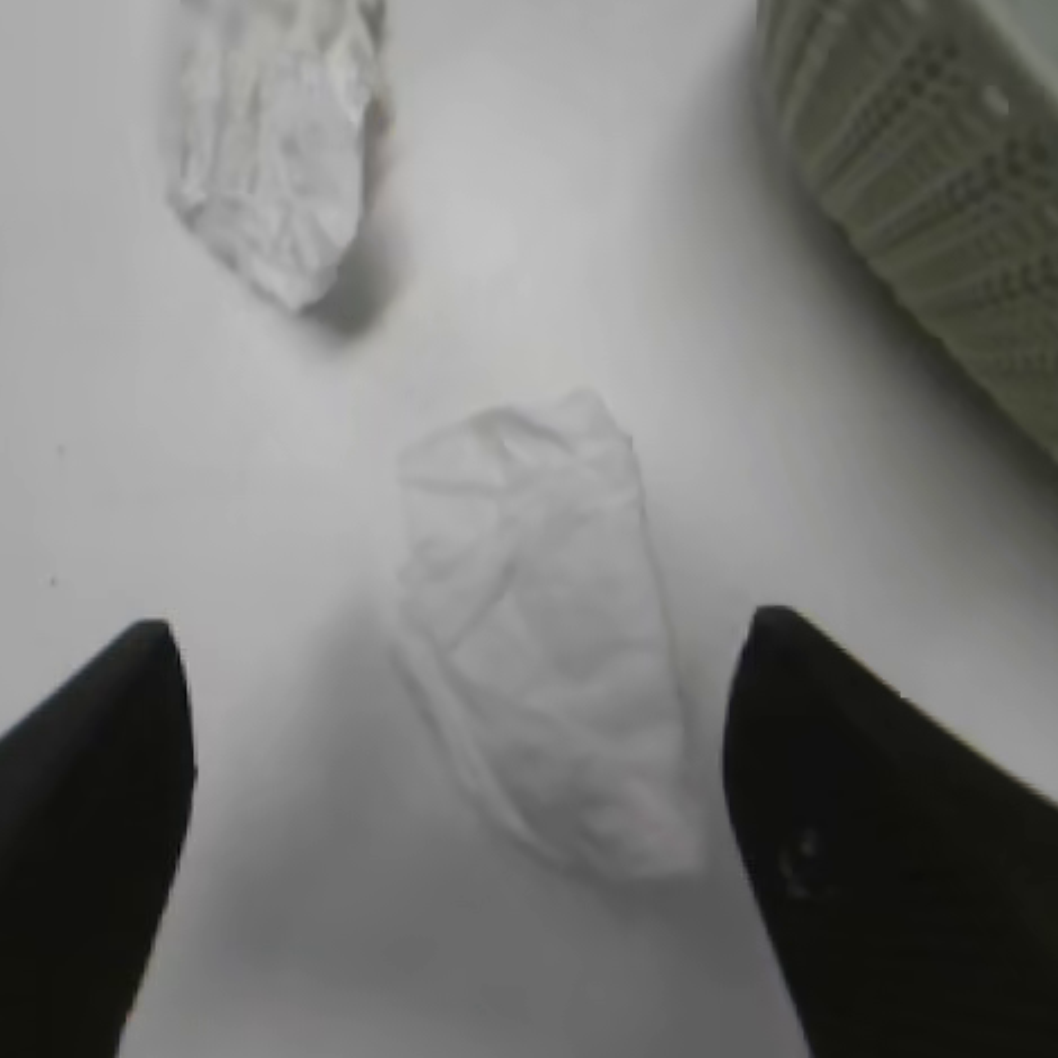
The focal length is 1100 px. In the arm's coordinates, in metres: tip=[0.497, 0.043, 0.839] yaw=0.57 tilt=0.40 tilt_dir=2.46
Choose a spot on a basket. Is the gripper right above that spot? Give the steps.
Basket: pixel (991, 163)
Where the gripper would land: (505, 606)
Gap right in the picture ≈ 0.052 m
Gap up in the picture ≈ 0.057 m
Picture right, in the arm's axes = (cos(yaw), sin(yaw)) = (cos(0.57), sin(0.57)) = (0.842, 0.540)
Picture up, in the arm's axes = (-sin(yaw), cos(yaw)) = (-0.540, 0.842)
Move = gap right × picture right + gap up × picture up = 0.052 × (0.842, 0.540) + 0.057 × (-0.540, 0.842) = (0.013, 0.076) m
New position = tip + move = (0.497, 0.043) + (0.013, 0.076) = (0.510, 0.119) m
Length of the move = √(0.013² + 0.076²) = 0.077 m
Lined up (within 0.02 m)? 0.077 ≥ 0.02, so no
